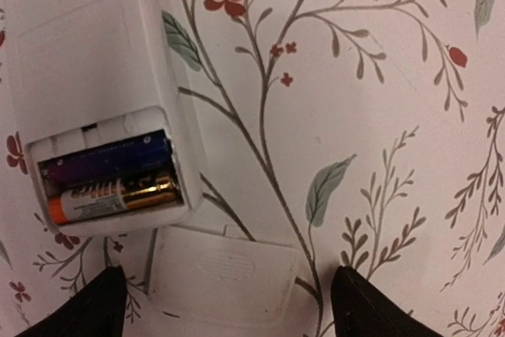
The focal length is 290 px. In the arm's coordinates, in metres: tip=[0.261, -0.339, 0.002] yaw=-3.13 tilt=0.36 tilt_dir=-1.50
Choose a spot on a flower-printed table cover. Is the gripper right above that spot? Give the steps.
Flower-printed table cover: at (338, 58)
Spot straight below the gripper: (229, 282)
Offset right in the picture ≈ 0.035 m
Offset up in the picture ≈ 0.078 m
Picture right, in the arm's axes = (cos(yaw), sin(yaw)) = (cos(-3.13), sin(-3.13)) = (-1.000, -0.012)
Picture up, in the arm's axes = (-sin(yaw), cos(yaw)) = (0.012, -1.000)
Move = offset right × picture right + offset up × picture up = 0.035 × (-1.000, -0.012) + 0.078 × (0.012, -1.000) = (-0.034, -0.078) m
Goal = tip + move = (0.261, -0.339) + (-0.034, -0.078) = (0.227, -0.417) m
Distance to move = √((-0.034)² + (-0.078)²) = 0.085 m
Lined up (within 0.02 m)? 0.085 ≥ 0.02, so no
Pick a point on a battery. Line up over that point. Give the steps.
Battery: at (151, 189)
Spot straight below the gripper: (229, 282)
Offset right in the picture ≈ -0.023 m
Offset up in the picture ≈ 0.038 m
Picture right, in the arm's axes = (cos(yaw), sin(yaw)) = (cos(-3.13), sin(-3.13)) = (-1.000, -0.012)
Picture up, in the arm's axes = (-sin(yaw), cos(yaw)) = (0.012, -1.000)
Move = offset right × picture right + offset up × picture up = -0.023 × (-1.000, -0.012) + 0.038 × (0.012, -1.000) = (0.023, -0.038) m
Goal = tip + move = (0.261, -0.339) + (0.023, -0.038) = (0.284, -0.377) m
Distance to move = √(0.023² + (-0.038)²) = 0.044 m
Lined up to begin with (within 0.02 m)? 0.044 ≥ 0.02, so no
